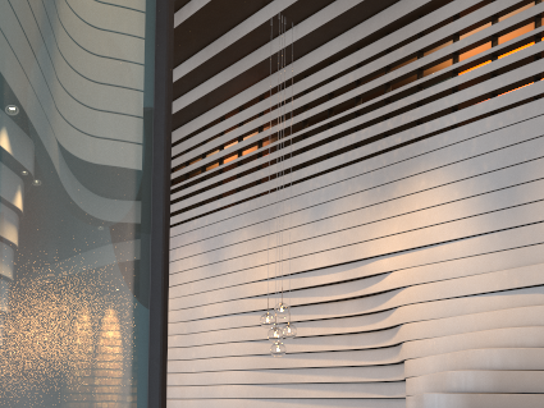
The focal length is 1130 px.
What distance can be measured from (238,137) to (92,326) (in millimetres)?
13275

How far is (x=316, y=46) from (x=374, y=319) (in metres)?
3.24

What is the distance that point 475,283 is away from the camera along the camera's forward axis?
391 inches

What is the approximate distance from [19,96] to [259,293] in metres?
12.2

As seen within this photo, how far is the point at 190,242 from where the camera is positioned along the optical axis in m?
15.9

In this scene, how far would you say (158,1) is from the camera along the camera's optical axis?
6.75 feet

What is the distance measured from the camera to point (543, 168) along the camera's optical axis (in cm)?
934

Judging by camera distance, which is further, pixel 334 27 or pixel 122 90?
pixel 334 27

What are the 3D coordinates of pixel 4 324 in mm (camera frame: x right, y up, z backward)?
(-377, -171, -1612)

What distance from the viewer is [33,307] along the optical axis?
166 centimetres

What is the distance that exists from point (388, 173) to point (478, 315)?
2.28 m

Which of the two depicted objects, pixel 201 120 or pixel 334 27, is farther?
pixel 201 120

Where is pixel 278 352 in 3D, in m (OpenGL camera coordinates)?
(0.07, -1.57, -11.87)

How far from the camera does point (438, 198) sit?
10643 mm

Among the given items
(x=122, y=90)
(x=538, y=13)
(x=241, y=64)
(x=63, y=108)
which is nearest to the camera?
(x=63, y=108)

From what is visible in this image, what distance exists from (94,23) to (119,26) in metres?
0.08

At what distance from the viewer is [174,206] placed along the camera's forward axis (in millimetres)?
16488

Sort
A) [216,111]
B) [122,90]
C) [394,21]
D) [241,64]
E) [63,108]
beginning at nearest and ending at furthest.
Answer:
1. [63,108]
2. [122,90]
3. [394,21]
4. [241,64]
5. [216,111]

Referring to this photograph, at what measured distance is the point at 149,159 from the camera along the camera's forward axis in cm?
199

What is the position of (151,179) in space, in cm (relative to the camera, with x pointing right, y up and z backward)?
(-21, 4, -200)

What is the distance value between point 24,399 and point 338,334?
1130 centimetres

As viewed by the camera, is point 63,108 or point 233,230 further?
point 233,230

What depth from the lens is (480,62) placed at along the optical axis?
1049cm
